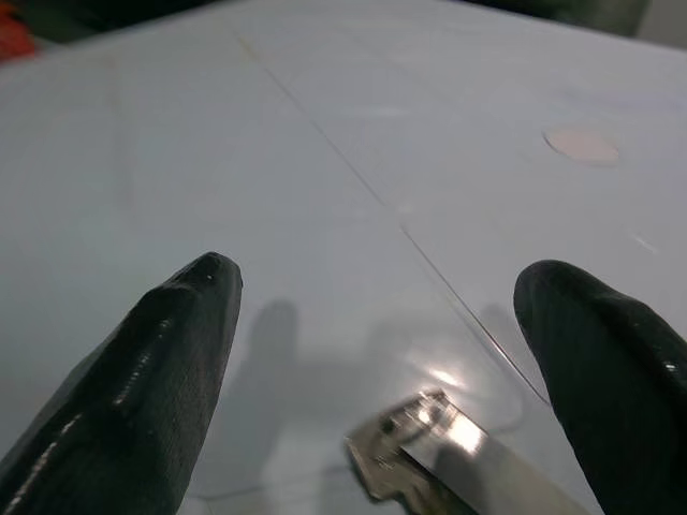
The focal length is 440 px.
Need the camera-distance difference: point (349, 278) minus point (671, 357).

~4.5 in

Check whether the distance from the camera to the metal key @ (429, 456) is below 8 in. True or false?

True

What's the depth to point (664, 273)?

~7.8 in

